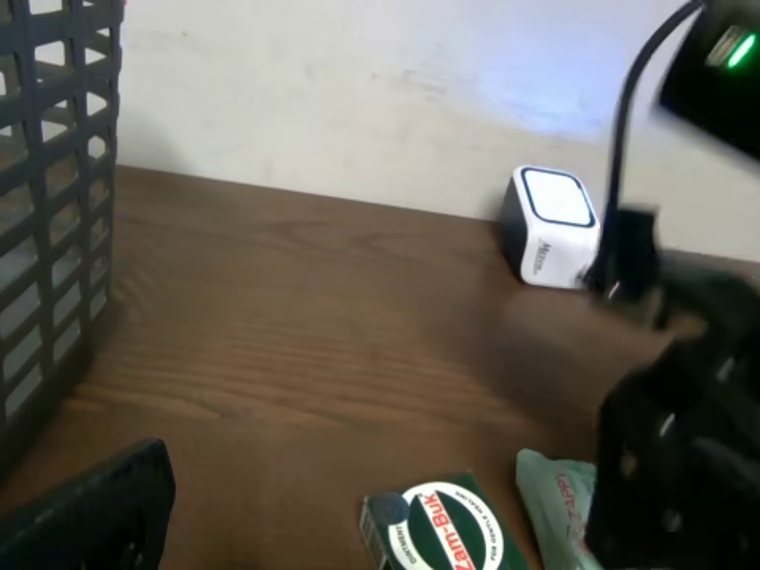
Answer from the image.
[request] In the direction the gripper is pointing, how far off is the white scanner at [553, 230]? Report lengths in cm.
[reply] 39.6 cm
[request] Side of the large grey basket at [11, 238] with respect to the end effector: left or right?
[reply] Left
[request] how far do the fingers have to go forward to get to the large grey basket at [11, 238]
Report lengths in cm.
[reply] 10.3 cm
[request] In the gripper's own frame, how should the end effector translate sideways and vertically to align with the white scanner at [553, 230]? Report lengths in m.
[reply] Right: 0.121 m / down: 0.097 m
